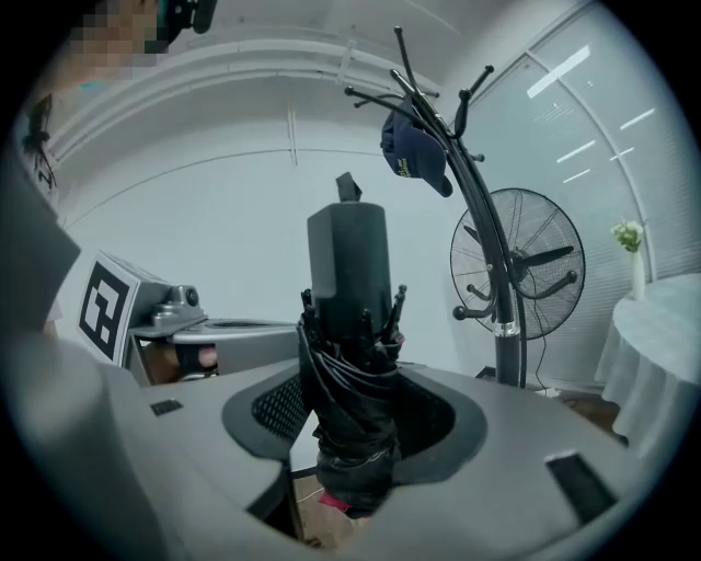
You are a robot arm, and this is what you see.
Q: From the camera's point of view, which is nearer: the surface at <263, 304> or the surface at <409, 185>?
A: surface at <263, 304>
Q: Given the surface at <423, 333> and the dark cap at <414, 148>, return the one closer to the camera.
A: dark cap at <414, 148>
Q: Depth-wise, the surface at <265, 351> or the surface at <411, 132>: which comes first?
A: surface at <265, 351>
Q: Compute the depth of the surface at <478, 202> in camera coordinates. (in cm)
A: 25.3
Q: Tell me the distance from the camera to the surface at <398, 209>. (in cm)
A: 116.1
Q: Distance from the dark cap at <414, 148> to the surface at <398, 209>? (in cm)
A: 93.9
